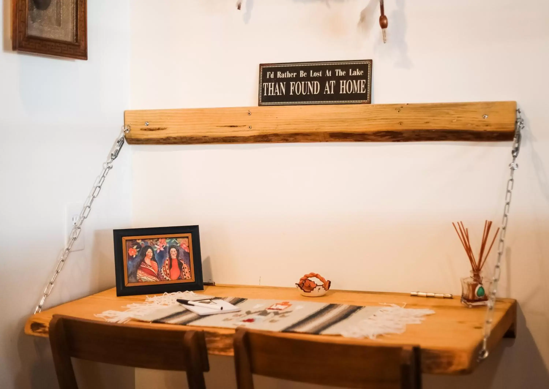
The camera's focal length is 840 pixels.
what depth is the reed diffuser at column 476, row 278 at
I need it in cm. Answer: 187.8
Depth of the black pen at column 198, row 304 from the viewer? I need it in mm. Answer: 1874
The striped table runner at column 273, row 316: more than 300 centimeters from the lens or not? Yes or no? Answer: No.
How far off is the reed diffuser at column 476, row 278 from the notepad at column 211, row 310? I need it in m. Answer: 0.592
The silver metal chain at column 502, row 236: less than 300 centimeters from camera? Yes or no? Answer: Yes.
